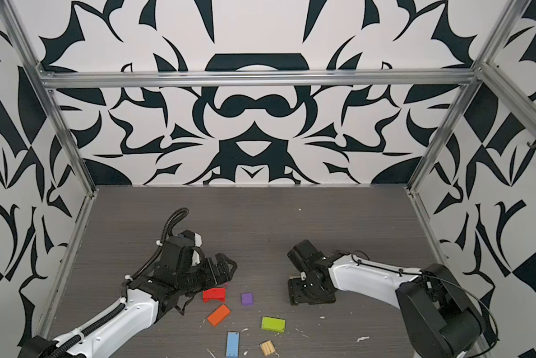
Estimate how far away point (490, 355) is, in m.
0.907
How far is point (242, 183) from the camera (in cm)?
127.0
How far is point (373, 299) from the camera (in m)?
0.610
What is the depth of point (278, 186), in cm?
126.5
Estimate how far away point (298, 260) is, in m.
0.800
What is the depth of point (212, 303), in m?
0.943
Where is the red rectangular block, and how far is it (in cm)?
(218, 293), 93.7 cm
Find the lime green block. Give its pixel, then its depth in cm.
(269, 323), 90.1 cm
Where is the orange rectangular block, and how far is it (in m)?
(222, 312), 0.927 m
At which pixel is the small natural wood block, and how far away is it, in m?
(267, 347), 0.860 m
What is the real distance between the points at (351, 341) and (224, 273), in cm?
39.2
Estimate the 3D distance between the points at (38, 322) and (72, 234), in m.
0.318
